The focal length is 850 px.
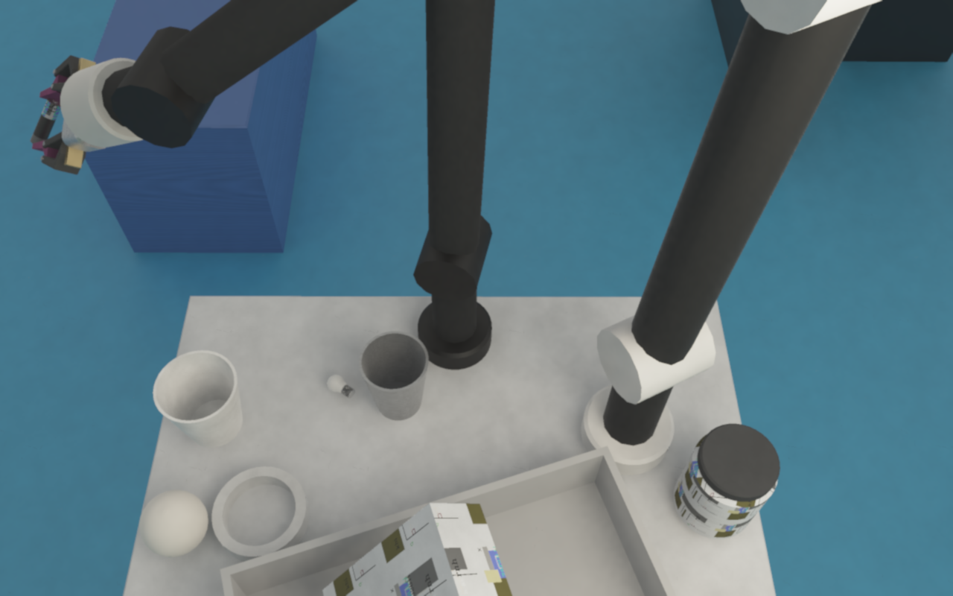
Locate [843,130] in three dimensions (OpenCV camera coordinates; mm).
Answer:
(1041, -477, 2415)

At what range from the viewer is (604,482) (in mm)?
897

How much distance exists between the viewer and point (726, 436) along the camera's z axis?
33.17 inches

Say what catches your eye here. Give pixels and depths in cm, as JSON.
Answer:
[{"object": "jar", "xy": [727, 480], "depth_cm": 81.6}, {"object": "bulb", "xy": [340, 386], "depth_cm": 98.4}]

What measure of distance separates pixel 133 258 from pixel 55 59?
2.769ft

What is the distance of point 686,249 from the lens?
637 mm

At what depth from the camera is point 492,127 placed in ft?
7.894

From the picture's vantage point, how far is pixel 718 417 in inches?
38.77

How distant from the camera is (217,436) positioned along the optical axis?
3.056 ft

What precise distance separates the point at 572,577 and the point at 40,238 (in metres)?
1.818

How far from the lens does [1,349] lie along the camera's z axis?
197.8 cm

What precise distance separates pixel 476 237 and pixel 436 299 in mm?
112

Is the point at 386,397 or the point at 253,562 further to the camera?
the point at 386,397

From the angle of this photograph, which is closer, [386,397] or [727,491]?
[727,491]

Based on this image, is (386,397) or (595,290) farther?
(595,290)

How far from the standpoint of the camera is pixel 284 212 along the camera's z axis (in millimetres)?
2156

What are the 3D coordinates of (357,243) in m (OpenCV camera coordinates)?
(-0.304, -0.139, 2.166)

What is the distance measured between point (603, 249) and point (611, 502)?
1.326m
